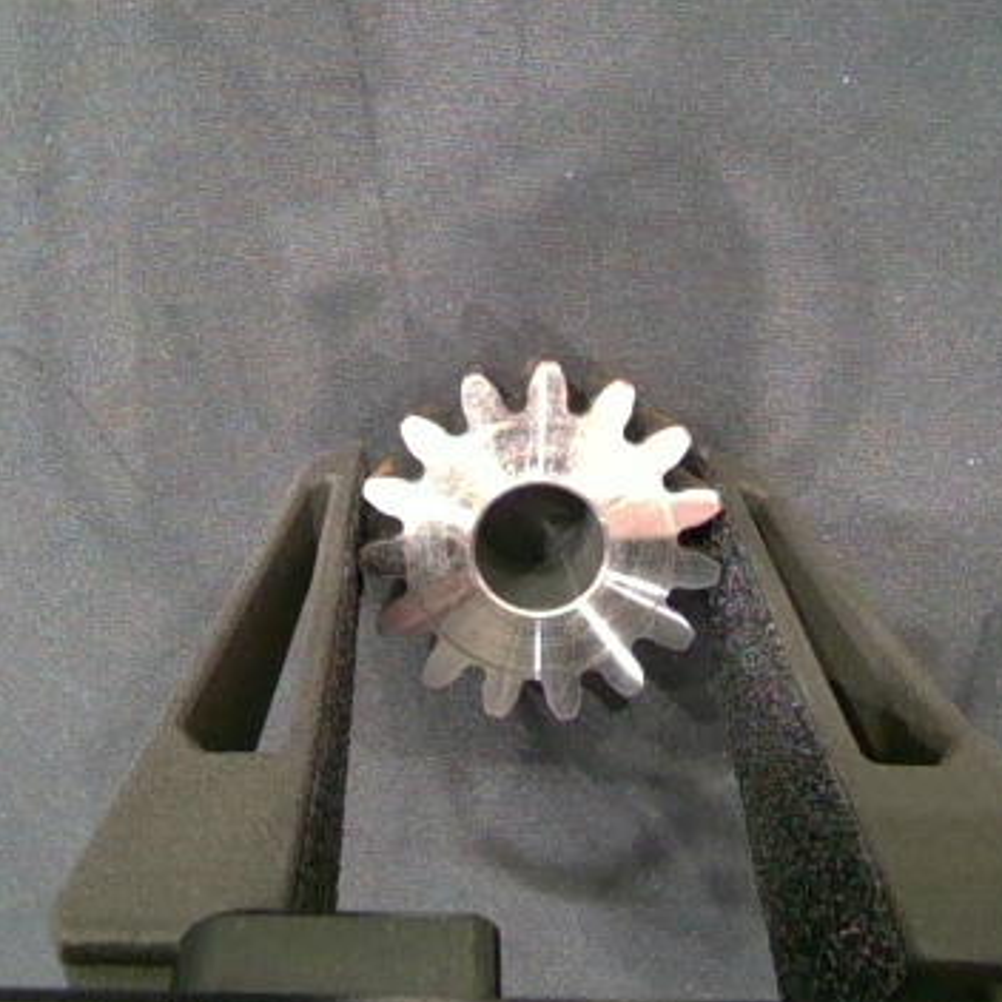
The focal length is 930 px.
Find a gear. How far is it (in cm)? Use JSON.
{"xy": [542, 562], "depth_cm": 12.3}
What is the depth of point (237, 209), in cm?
12.3
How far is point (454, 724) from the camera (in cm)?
13.6
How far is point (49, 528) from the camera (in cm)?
13.2
